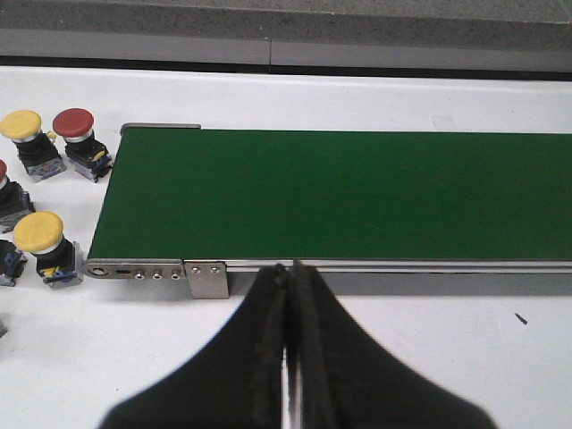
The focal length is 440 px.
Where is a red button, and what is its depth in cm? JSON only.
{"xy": [74, 122], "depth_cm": 43.1}
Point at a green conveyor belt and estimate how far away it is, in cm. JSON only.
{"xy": [195, 194], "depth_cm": 39.4}
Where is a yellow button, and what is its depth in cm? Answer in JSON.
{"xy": [38, 231], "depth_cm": 35.7}
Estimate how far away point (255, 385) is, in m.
0.065
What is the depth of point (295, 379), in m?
0.102
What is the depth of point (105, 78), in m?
0.583
